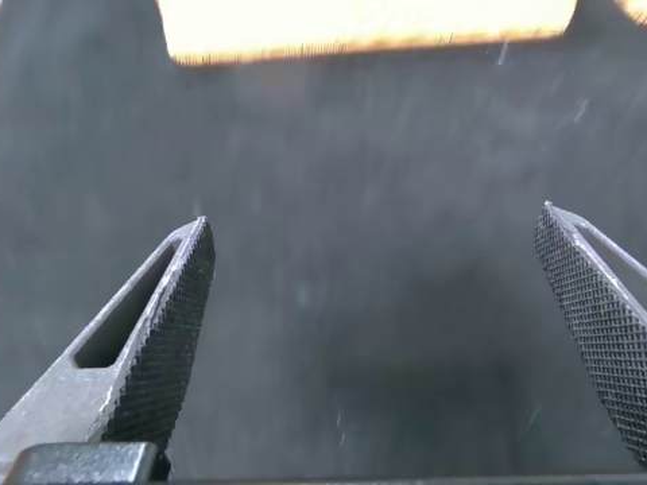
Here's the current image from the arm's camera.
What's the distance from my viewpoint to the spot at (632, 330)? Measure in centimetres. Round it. About 8 cm.
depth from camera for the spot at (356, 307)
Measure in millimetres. That's 252 mm.
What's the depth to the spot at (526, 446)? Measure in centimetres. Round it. Somewhere near 21 cm.
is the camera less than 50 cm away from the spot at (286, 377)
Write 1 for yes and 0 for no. 1
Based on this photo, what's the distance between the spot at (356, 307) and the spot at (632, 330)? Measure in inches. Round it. roughly 7 in
